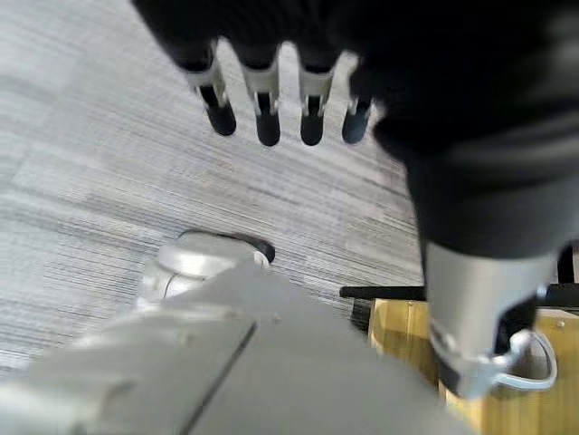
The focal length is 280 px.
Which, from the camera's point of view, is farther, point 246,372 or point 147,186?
point 147,186

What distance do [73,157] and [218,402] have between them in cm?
56.9

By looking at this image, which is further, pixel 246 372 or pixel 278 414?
pixel 246 372

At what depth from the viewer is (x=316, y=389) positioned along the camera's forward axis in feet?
0.403

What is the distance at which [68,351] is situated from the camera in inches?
5.73

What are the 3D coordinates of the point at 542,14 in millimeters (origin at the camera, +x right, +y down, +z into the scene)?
(35, -31, 39)

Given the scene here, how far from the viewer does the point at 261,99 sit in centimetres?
14.8

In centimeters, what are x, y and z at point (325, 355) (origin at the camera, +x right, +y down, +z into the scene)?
(1.6, 6.4, 14.8)

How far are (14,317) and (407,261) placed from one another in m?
0.807

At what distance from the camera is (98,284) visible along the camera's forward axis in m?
0.490

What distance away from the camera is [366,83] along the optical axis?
59 mm

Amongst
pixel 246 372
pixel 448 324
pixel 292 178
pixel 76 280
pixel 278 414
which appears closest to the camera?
pixel 448 324

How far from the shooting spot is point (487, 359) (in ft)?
0.253

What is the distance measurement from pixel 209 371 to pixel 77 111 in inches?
23.50

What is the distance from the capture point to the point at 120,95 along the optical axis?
1.804 ft

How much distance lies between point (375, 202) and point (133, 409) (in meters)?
0.708

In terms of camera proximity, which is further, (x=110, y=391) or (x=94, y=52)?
(x=94, y=52)

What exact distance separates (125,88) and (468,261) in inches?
26.77

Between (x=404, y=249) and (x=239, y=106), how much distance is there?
0.547 m

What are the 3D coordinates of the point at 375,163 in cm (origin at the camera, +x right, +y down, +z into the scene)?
(21.8, -19.1, 77.0)

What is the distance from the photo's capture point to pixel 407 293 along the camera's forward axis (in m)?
0.466

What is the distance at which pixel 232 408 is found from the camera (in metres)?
0.112

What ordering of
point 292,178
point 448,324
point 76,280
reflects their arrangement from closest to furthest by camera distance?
point 448,324
point 76,280
point 292,178
